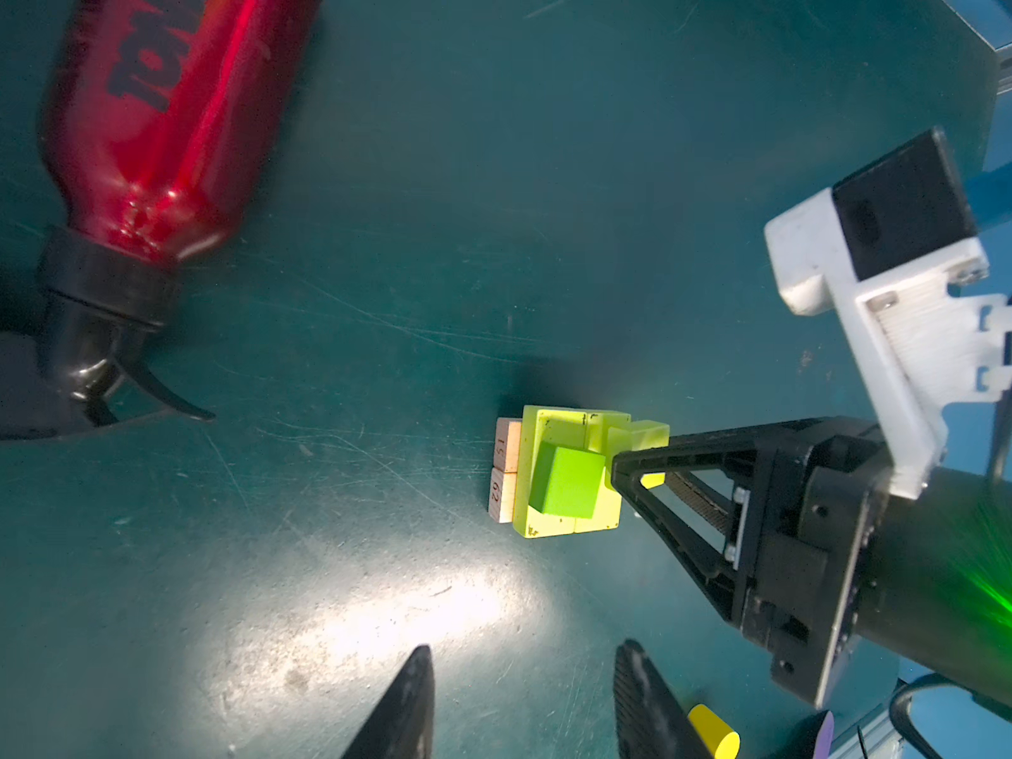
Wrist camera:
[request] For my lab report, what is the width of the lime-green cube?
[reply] ~3.4 cm
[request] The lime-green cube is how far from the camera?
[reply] ~20.1 cm
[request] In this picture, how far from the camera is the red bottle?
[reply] ~11.3 cm
